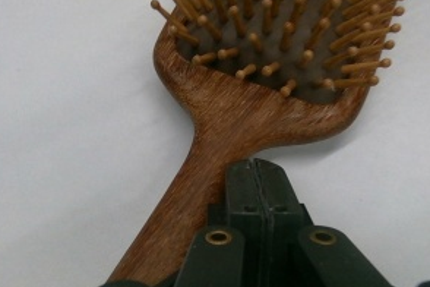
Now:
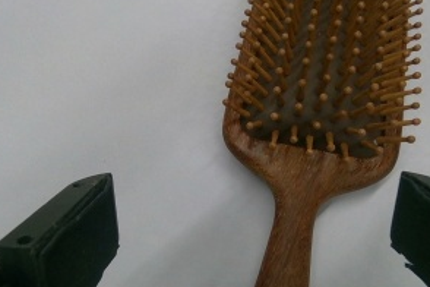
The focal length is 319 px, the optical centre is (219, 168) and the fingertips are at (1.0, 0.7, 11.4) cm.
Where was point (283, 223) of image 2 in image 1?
[193, 162]
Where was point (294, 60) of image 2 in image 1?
out of view
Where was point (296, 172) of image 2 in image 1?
[226, 105]
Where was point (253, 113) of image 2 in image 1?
[191, 29]
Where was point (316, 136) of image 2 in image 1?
[259, 66]
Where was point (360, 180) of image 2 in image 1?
[304, 129]
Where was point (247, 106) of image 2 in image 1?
[188, 23]
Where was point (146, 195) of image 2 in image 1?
[55, 114]
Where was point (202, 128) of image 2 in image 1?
[141, 53]
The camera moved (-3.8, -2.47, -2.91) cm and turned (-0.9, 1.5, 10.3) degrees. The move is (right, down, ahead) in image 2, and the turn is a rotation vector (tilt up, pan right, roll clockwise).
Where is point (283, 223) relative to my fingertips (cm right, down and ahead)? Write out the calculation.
Match in image 1: (193, 162)
Lens distortion: small
Corrected for the turn = (193, 162) rotated by (0.9, -1.5, -10.3) degrees = (184, 163)
Shift in x = 184 - 283 = -99 px
Pixels from centre = 184 - 219 = -35 px
Depth = (focal length * move right - pixels from centre * move ahead) / shift = (319 * (-3.8) - (-35) * (-2.91)) / (-99) = (-1212.2 - 101.85) / (-99) = -1314.05 / (-99) = 13.3 cm
Right of the camera = (x - centre x) * depth / focal length = (283 - 219) * 13.3 / 319 = 2.7 cm
Down from the camera = (y - centre y) * depth / focal length = (223 - 168) * 13.3 / 319 = 2.3 cm
From the fingertips = (right, down, depth) - fingertips = (2.7, 2.3, 13.3) - (1.0, 0.7, 11.4) = (1.7, 1.6, 1.9) cm
If I closed now, would that point be between the fingertips? no
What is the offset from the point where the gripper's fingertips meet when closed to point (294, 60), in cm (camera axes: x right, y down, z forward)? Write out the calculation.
Match in image 1: out of view, so can't triangulate
Estimated depth: about 14.8 cm
Right of the camera = (x - centre x) * depth / focal length = (294 - 219) * 14.8 / 319 = 3.5 cm
Down from the camera = (y - centre y) * depth / focal length = (60 - 168) * 14.8 / 319 = -5.0 cm
From the fingertips = (right, down, depth) - fingertips = (3.5, -5.0, 14.8) - (1.0, 0.7, 11.4) = (2.5, -5.7, 3.4) cm
If I closed now, would that point be between the fingertips? no
